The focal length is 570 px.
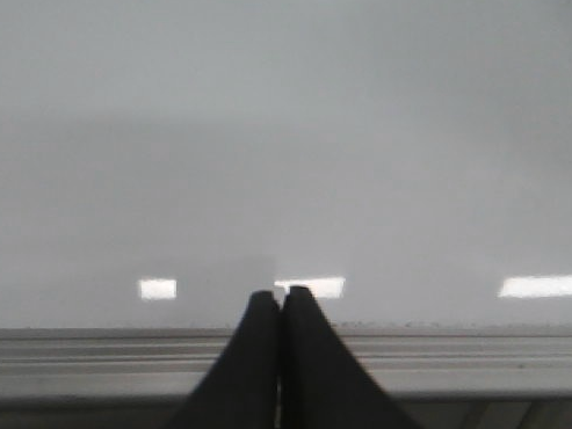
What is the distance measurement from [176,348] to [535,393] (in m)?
0.109

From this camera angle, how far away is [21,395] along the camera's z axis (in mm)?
163

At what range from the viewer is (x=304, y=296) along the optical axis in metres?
0.110

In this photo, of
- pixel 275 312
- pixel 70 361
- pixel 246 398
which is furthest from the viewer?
pixel 70 361

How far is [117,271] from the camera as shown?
0.174 m

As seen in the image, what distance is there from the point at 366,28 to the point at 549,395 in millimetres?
132

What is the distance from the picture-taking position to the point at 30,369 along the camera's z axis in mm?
165

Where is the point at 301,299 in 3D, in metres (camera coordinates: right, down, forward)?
(0.003, 0.016, 0.111)

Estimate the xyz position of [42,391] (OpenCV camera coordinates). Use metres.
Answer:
(-0.069, 0.050, 0.165)

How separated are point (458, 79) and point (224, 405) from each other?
15.9cm

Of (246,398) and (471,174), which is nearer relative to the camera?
(246,398)

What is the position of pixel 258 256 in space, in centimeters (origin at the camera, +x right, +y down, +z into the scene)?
(-0.9, 1.3, 18.0)

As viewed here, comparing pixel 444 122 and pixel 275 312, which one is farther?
pixel 444 122

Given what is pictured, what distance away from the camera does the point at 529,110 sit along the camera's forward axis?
20.2 centimetres

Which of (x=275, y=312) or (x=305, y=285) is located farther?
(x=305, y=285)

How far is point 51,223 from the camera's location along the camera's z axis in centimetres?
17.4

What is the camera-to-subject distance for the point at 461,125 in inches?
7.78

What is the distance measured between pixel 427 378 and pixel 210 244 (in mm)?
78

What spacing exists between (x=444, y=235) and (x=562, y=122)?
6.2cm

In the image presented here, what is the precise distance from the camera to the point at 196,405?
7.6 centimetres

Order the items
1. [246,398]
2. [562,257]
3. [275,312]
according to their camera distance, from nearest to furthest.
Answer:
[246,398]
[275,312]
[562,257]

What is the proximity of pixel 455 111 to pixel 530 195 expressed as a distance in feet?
0.127

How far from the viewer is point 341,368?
0.280ft
